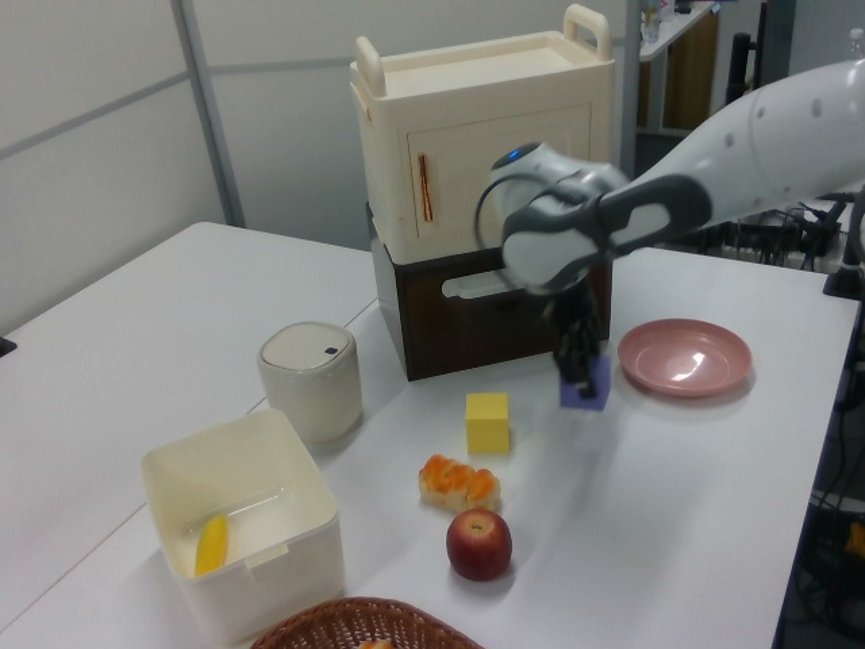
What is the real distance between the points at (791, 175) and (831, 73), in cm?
8.6
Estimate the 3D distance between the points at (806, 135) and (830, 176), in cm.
4.2
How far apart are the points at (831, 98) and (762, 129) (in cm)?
6.0
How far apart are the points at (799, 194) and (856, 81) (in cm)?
10.5
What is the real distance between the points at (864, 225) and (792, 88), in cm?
14.8
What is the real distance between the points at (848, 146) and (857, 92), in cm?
4.2
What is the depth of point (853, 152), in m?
0.665
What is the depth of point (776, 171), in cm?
71.1
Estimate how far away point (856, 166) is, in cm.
67.5
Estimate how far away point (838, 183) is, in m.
0.699
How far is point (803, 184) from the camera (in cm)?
70.9
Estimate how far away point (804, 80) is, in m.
0.693
